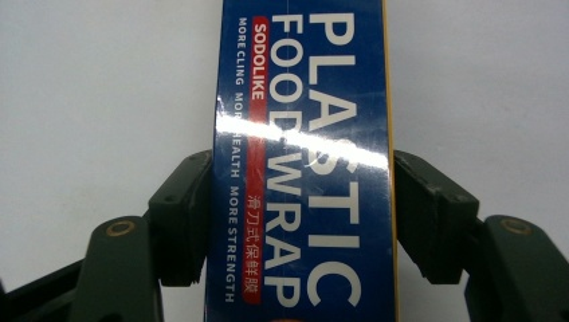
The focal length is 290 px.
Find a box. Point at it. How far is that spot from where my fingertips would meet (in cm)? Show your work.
Where the fingertips would meet: at (306, 183), depth: about 11.2 cm
Box: at (301, 260), depth: about 8.0 cm
Forward = object depth - fingertip depth = 8.0 - 11.2 = -3.2 cm
Right of the fingertips: about -0.4 cm
Down from the fingertips: about 1.9 cm
Total distance = sqrt(forward^2 + right^2 + down^2) = sqrt((-3.2)^2 + (-0.4)^2 + 1.9^2) = 3.7 cm
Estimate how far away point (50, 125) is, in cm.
15.3
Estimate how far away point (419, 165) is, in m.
0.084
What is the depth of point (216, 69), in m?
0.150
